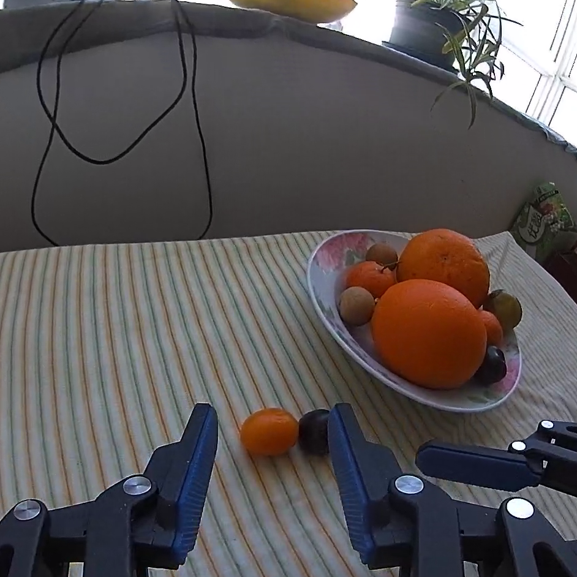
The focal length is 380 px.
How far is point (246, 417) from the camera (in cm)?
19.8
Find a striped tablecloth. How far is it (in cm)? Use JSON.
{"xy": [36, 351], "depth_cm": 18.9}
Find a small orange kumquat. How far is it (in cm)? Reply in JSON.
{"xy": [270, 432], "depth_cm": 17.5}
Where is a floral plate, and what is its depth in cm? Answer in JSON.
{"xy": [330, 272], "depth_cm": 26.7}
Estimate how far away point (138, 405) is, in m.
0.187
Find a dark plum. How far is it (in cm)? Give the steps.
Location: (315, 431)
Edges: (313, 455), (314, 409)
Span in the image = √((314 − 313)² + (455 − 409)²) = 46 px
Real span ≈ 2.4 cm
Distance from the camera = focal length × real span ÷ span in the image = 380 × 2.4 ÷ 46 = 19.8 cm
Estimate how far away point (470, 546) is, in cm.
6.1
